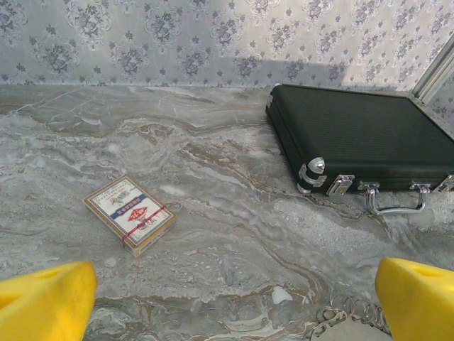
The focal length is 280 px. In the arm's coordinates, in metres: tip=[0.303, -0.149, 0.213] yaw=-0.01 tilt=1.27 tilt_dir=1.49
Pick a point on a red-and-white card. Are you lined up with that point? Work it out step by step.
Red-and-white card: pixel (131, 213)
Where the gripper would land if lowered vertically: below the picture
Offset right in the picture ~ -0.078 m
Offset up in the picture ~ 0.145 m
Picture right, in the arm's axes = (cos(yaw), sin(yaw)) = (cos(-0.01), sin(-0.01)) = (1.000, -0.010)
Picture up, in the arm's axes = (-sin(yaw), cos(yaw)) = (0.010, 1.000)
Move = offset right * picture right + offset up * picture up = -0.078 * (1.000, -0.010) + 0.145 * (0.010, 1.000) = (-0.077, 0.146) m
Target = tip + move = (0.303, -0.149) + (-0.077, 0.146) = (0.226, -0.003) m
Length of the move = sqrt((-0.077)**2 + 0.146**2) = 0.165 m
Lined up (within 0.02 m)? 0.165 >= 0.02, so no
